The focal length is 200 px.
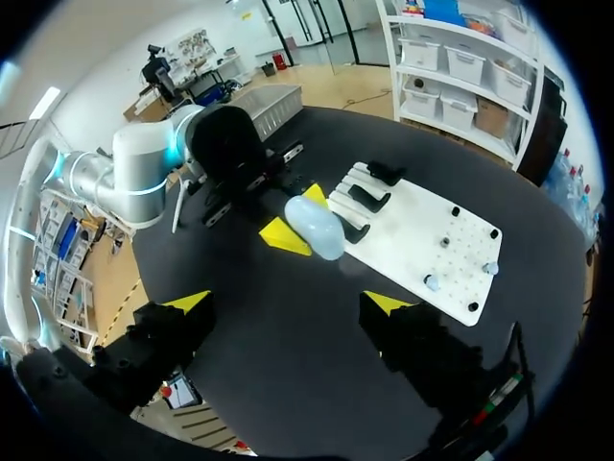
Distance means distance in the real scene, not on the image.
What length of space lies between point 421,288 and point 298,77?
11.902 ft

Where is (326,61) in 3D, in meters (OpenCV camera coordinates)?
(0.590, -3.002, 2.838)

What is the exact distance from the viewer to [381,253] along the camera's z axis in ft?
0.837

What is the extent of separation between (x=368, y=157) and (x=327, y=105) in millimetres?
2023

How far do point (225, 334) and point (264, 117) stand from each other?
1.593ft

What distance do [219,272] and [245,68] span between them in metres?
4.808

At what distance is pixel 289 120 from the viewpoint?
0.525 meters

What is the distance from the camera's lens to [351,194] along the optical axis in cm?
29.3

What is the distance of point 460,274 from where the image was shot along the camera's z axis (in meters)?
0.196

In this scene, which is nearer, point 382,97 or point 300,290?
point 300,290

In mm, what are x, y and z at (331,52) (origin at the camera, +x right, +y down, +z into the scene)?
(650, -3044, 2592)

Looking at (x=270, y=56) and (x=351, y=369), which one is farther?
(x=270, y=56)

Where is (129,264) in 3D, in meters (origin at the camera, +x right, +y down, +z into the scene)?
(-1.908, 0.467, 1.727)

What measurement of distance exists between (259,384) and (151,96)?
3.776m

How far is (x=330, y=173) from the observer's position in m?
0.366

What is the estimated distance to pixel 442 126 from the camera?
1131 millimetres

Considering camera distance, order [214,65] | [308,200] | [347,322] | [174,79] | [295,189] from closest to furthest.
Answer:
[308,200] → [295,189] → [347,322] → [174,79] → [214,65]

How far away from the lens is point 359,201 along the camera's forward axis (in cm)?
29.0

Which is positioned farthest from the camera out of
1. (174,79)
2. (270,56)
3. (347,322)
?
(270,56)

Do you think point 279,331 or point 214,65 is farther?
point 214,65

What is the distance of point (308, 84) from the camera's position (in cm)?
247.1

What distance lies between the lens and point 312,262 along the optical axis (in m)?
0.288

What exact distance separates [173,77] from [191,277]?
4.165m
